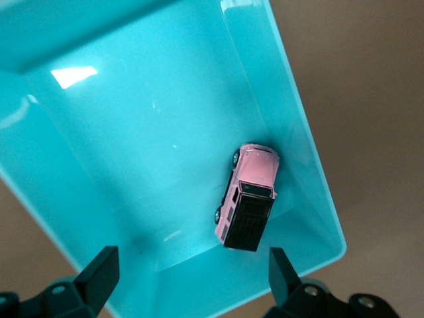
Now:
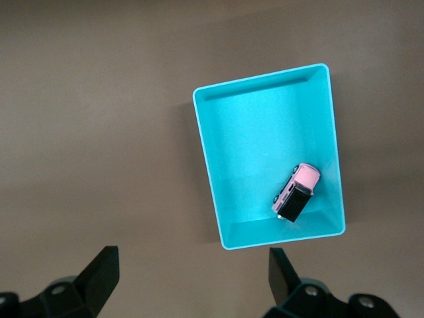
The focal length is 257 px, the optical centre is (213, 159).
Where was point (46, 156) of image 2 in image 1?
out of view
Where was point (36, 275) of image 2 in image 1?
out of view
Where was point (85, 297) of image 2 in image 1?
on the gripper
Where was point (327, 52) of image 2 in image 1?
out of view
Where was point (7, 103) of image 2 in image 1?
out of view
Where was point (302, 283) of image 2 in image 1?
on the gripper
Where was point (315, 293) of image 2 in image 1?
on the gripper
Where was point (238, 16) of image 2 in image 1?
out of view
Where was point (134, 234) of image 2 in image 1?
out of view
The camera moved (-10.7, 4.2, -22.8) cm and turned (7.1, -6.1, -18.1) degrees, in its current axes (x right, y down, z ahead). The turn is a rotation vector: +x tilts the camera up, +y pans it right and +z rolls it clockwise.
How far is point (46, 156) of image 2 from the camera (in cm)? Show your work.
Same point in image 1: out of view, so can't triangulate
Estimated depth ≈ 62.8 cm
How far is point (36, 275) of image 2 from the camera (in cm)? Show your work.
Same point in image 1: out of view, so can't triangulate
Estimated depth ≈ 69.1 cm
